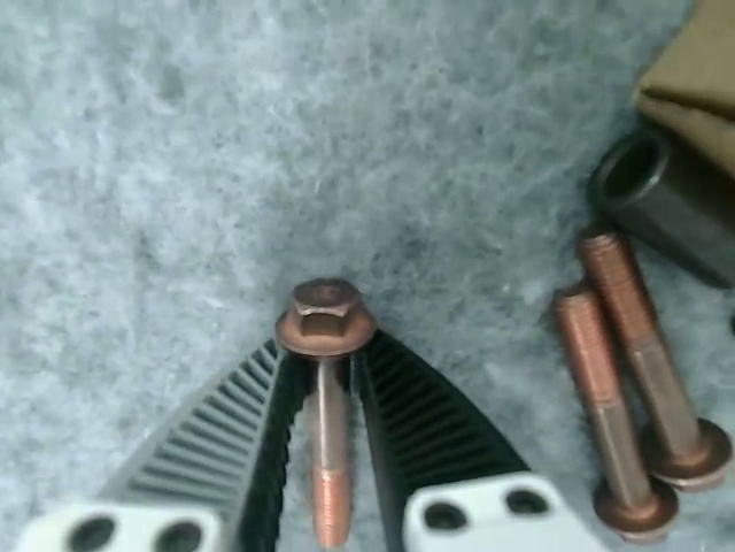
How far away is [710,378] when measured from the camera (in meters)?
0.120

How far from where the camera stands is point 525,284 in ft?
0.370

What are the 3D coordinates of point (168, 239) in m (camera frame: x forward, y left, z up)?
(0.109, 0.041, 0.008)

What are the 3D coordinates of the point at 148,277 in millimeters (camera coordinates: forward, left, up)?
(112, 47, 1)

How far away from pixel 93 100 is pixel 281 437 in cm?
7.3

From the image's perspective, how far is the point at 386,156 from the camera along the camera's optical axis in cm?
10.2

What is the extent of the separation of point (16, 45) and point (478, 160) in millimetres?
89

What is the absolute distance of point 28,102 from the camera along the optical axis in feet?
0.322

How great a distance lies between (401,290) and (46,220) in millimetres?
75

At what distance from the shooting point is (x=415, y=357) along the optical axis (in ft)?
0.352

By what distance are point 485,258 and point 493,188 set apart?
0.049 feet

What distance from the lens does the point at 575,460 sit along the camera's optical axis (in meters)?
0.130

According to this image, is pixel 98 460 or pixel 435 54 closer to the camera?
pixel 435 54

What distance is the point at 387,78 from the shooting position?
0.097m

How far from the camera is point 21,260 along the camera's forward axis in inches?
4.34

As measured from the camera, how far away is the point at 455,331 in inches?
4.61

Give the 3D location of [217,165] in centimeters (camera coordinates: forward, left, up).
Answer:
(10.3, 2.9, 2.3)

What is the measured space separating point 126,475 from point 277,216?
54mm

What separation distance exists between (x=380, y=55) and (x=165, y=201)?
0.051 meters
